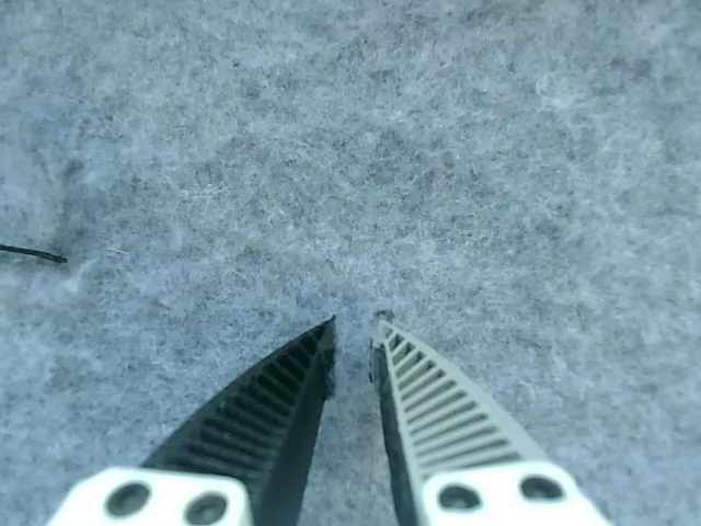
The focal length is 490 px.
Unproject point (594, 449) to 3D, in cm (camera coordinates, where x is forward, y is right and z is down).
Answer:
(12.6, 6.2, 4.8)

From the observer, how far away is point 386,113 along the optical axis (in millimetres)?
136

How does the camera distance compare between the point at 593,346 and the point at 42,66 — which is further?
the point at 42,66

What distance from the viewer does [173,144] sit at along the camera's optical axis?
142mm

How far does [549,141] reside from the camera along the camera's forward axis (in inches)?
5.14

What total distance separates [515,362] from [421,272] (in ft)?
0.110

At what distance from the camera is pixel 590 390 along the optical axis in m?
0.127

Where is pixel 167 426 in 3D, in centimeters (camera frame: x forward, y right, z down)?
(13.9, -5.2, 4.6)

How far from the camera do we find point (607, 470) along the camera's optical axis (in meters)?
0.125

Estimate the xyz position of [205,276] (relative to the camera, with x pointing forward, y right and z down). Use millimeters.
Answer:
(139, -41, 4)

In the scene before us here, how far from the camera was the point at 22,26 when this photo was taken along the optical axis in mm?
150

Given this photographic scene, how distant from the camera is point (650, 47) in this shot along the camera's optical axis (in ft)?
0.423

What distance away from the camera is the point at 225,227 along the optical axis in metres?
0.139

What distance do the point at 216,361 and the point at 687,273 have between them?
0.412 ft

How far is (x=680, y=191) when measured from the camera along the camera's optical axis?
0.126m

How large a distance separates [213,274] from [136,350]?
3.1 cm

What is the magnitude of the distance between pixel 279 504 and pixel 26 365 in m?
0.102

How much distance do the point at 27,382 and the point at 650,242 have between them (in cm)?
17.6

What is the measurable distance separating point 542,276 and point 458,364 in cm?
3.2
